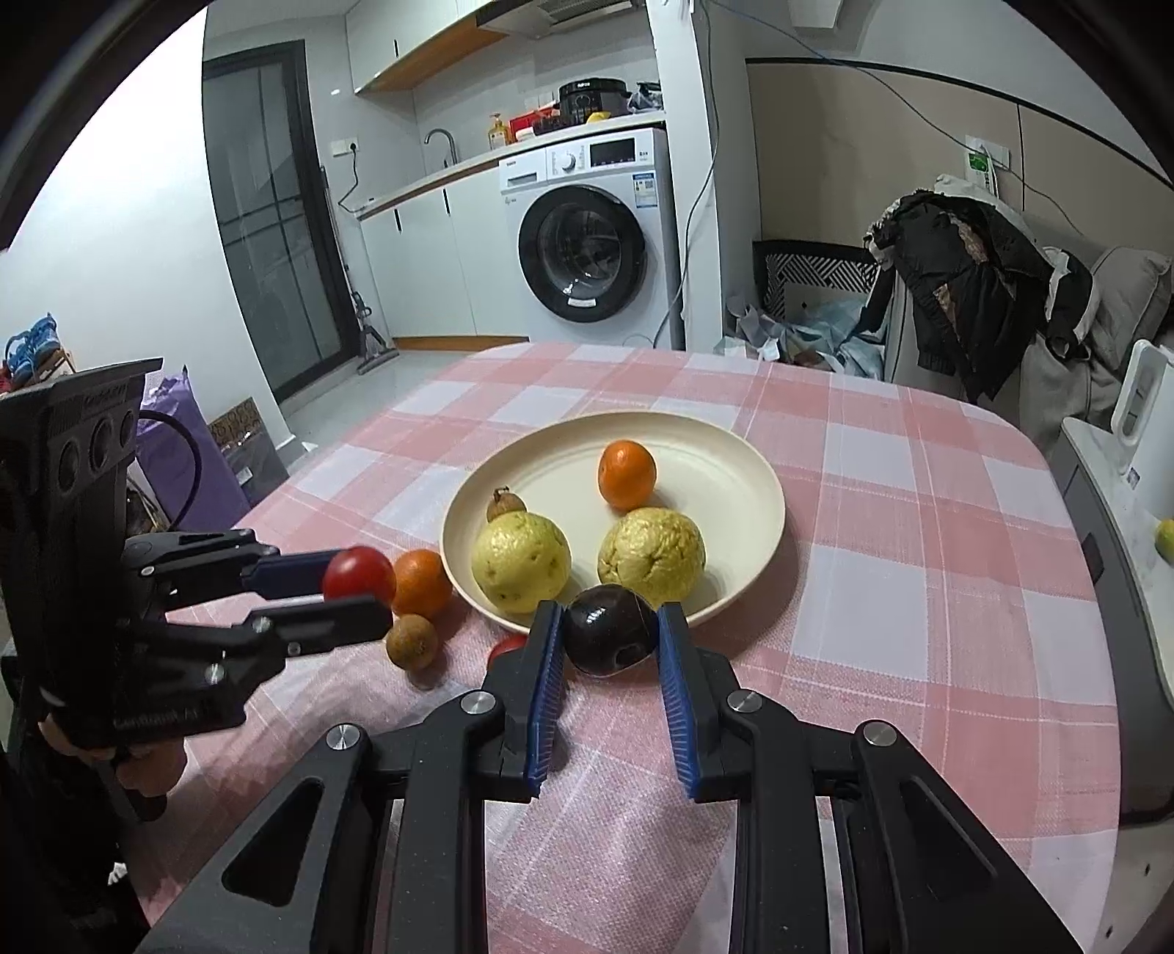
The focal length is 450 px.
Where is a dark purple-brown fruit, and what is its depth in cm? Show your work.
Location: (611, 632)
Opposite edges: (589, 589), (627, 668)
Span in the image = sqrt((627 - 589)**2 + (668 - 589)**2) = 88 px
Actual span ~ 2.3 cm
Depth = focal length * actual span / span in the image = 450 * 2.3 / 88 = 11.8 cm
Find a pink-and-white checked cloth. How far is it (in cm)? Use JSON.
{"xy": [918, 558], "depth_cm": 21.6}
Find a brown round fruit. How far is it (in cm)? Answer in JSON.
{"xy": [412, 641], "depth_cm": 19.7}
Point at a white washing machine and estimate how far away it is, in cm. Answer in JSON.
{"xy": [588, 235], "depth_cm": 142.4}
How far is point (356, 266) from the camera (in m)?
2.013
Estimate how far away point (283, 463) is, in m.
1.393
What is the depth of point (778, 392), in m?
0.388
